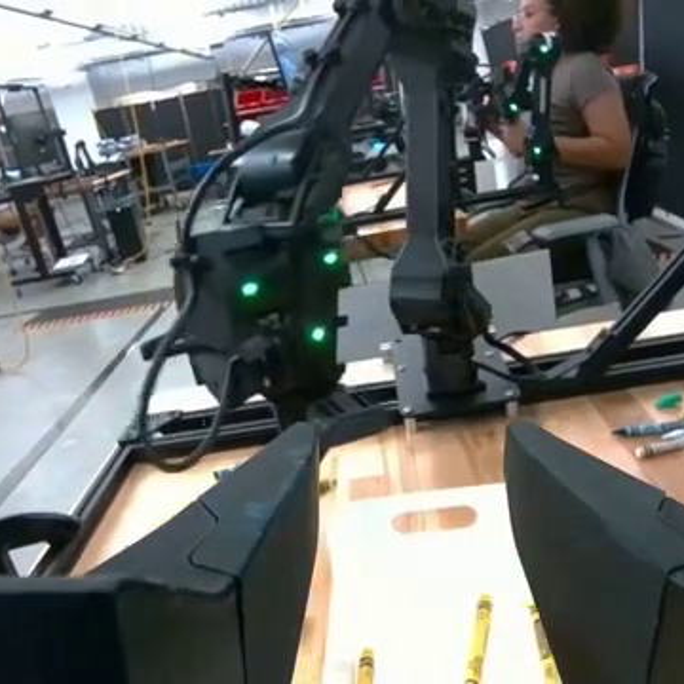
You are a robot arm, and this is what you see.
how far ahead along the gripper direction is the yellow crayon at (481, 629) 216 mm in the pointing direction.
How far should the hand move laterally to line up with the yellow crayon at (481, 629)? Roughly 67 mm right.
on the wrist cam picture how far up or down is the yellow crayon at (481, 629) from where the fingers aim Jog 254 mm down.
